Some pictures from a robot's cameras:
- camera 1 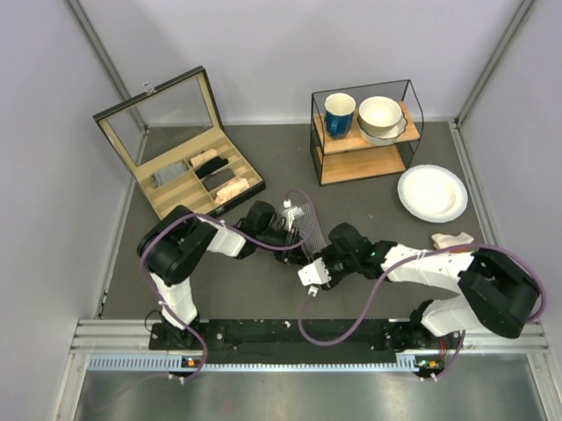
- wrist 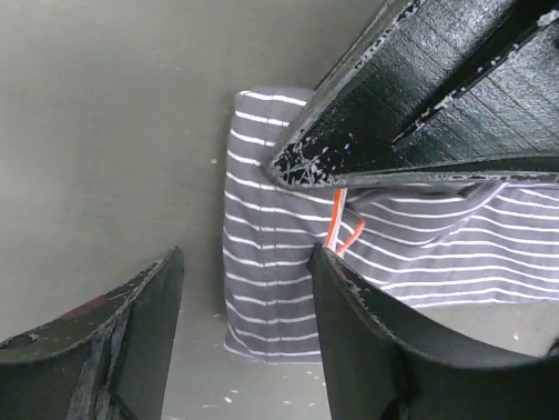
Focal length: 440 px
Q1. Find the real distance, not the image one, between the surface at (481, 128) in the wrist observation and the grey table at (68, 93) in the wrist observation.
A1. Approximately 4.3 inches

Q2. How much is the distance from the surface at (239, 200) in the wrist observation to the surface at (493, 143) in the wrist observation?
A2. Approximately 3.0 inches

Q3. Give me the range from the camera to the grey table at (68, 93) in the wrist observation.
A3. Approximately 4.6 inches

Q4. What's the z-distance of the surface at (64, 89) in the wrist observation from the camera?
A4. Approximately 4.6 inches

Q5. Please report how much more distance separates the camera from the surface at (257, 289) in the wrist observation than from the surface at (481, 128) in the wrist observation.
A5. Approximately 1.9 inches

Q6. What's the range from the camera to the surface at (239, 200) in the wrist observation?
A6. Approximately 5.7 inches

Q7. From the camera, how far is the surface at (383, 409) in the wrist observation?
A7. Approximately 2.8 inches

